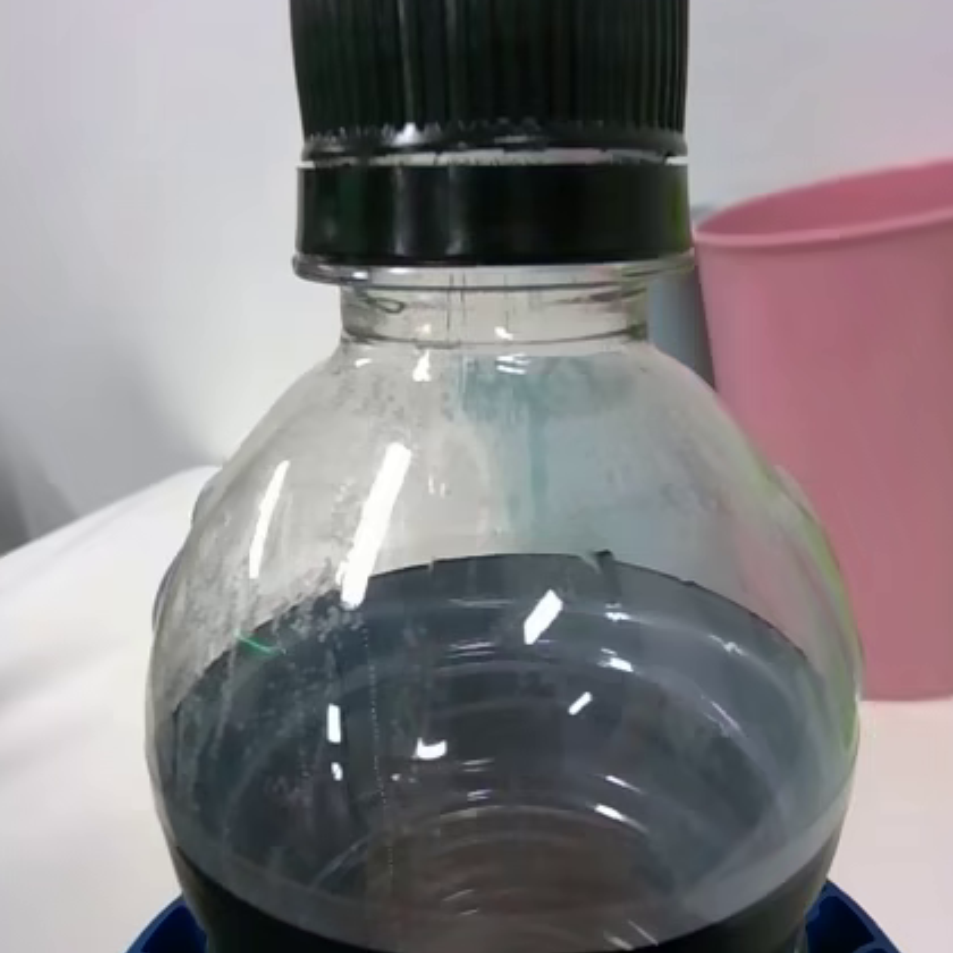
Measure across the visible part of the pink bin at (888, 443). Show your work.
Physical size ≈ 27.2 cm
Edges: (873, 173), (931, 698)
Apparent size = √((931 - 873)² + (698 - 173)²) = 528 px
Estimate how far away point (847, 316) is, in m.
0.358
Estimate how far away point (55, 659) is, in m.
0.742
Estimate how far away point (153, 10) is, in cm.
77.4
